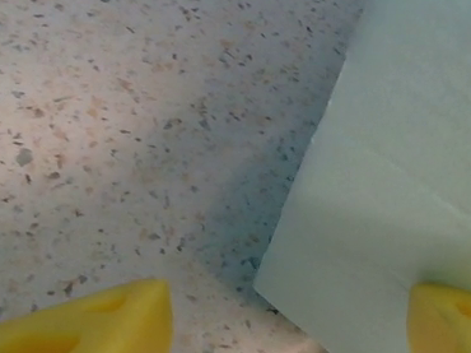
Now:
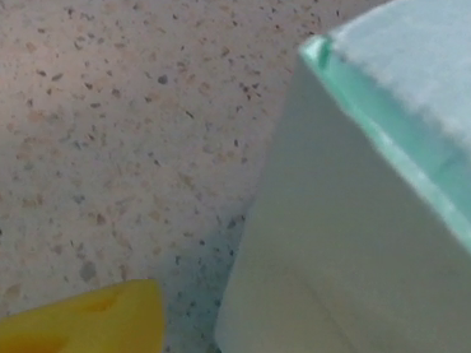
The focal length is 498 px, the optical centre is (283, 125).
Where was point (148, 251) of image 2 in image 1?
[86, 143]
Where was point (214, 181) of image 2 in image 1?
[153, 87]
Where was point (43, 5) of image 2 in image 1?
out of view
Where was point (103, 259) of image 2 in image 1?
[41, 146]
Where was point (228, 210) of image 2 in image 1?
[166, 113]
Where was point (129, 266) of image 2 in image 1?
[66, 155]
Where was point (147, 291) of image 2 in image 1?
on the gripper
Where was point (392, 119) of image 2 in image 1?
moved
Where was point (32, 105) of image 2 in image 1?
out of view
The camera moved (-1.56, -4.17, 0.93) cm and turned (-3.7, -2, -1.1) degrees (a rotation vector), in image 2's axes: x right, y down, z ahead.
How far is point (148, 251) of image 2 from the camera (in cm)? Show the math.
In image 1: (86, 143)
Lens distortion: small
With the camera's turn undone = (86, 143) rotated by (3.7, 2, 1.1) degrees = (106, 107)
Shift in y = 107 - 251 = -144 px
Pixels from centre = 107 - 125 = -18 px
Depth = (focal length · move down - pixels from centre · move ahead) / shift = (498 · (-4.17) - (-18) · 0.93) / (-144) = (-2076.66 - (-16.74)) / (-144) = -2059.92 / (-144) = 14.3 cm
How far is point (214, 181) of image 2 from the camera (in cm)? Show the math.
In image 1: (153, 87)
Lens distortion: small
With the camera's turn undone = (153, 87) rotated by (3.7, 2, 1.1) degrees = (172, 53)
Shift in y = 53 - 181 = -128 px
Pixels from centre = 53 - 125 = -72 px
Depth = (focal length · move down - pixels from centre · move ahead) / shift = (498 · (-4.17) - (-72) · 0.93) / (-128) = (-2076.66 - (-66.96)) / (-128) = -2009.7 / (-128) = 15.7 cm
